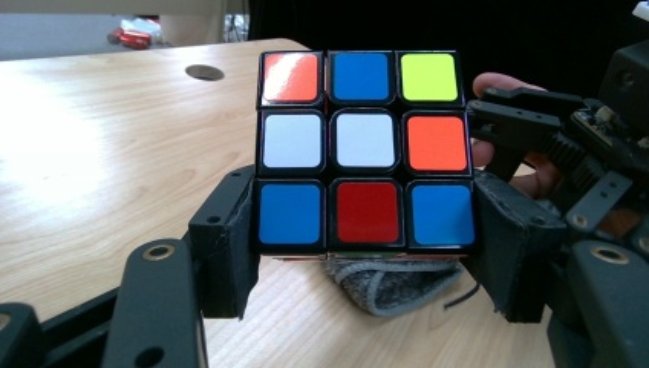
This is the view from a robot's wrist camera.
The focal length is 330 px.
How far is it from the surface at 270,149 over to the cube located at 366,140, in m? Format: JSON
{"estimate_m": 0.027}
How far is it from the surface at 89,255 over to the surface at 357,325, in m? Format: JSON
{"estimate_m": 0.173}
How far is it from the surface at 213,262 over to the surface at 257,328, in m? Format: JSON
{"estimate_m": 0.140}
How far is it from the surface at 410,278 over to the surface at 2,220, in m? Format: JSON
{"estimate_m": 0.271}
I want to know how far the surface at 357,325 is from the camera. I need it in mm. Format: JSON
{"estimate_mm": 213}
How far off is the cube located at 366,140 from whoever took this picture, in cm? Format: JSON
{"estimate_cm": 9.3}
